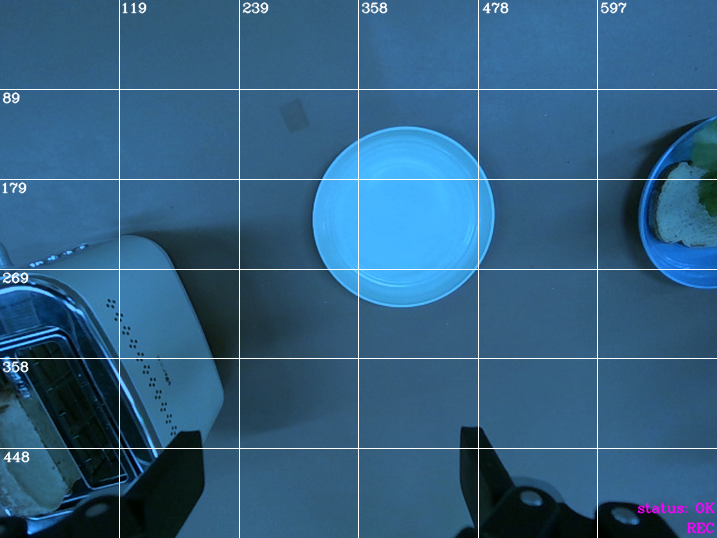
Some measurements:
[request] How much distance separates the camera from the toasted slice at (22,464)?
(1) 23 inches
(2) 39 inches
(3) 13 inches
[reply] (3)
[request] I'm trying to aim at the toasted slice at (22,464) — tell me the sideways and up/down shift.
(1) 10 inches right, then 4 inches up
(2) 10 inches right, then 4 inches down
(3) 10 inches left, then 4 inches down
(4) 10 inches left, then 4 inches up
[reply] (3)
